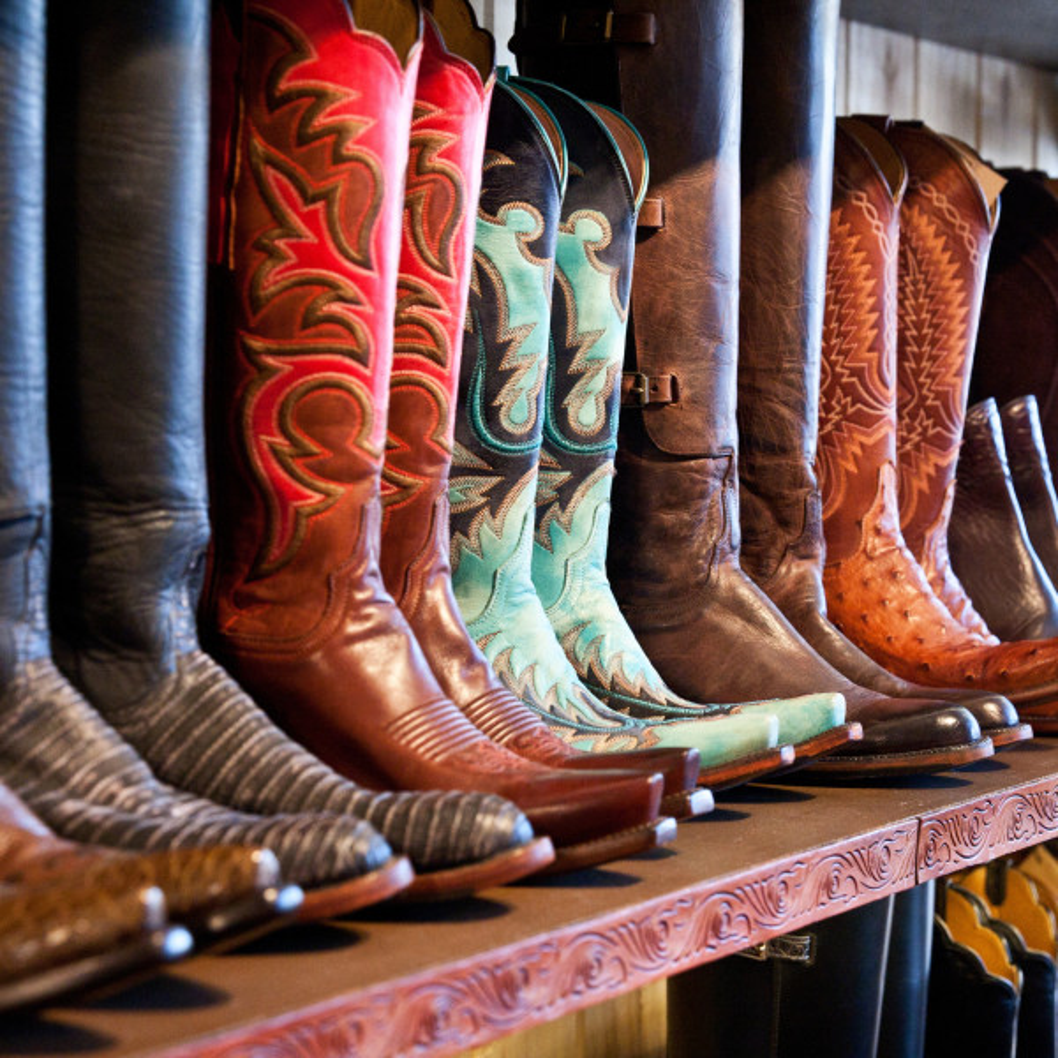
Q1. How far would I have to move to get from the boot sole at pixel (901, 762) to the buckle at pixel (783, 949) in a straight line in metres? Just the number.
A1. 0.20

Q2. So how far away from us is the buckle at pixel (783, 949) in this picture in metres? Just the number.
A2. 1.45

Q3. how far is it the boot shaft at pixel (434, 302) to the cowboy boot at pixel (514, 455)
Report lengths in metres. Just the number.
A3. 0.13

Q4. what is distance of the boot sole at pixel (901, 762) to the camera
Report lengths in metres. Just the number.
A4. 1.30

Q5. Which is farther from the spot the photo was taken from, the point at (283, 260) or the point at (663, 103)?
A5. point at (663, 103)

Q6. From this vantage point, how far off is the cowboy boot at pixel (514, 455) in metres? Just the number.
A6. 1.25

Q7. Any idea how far the point at (663, 103) is from the point at (87, 649) in metres? Just the number.
A7. 0.59

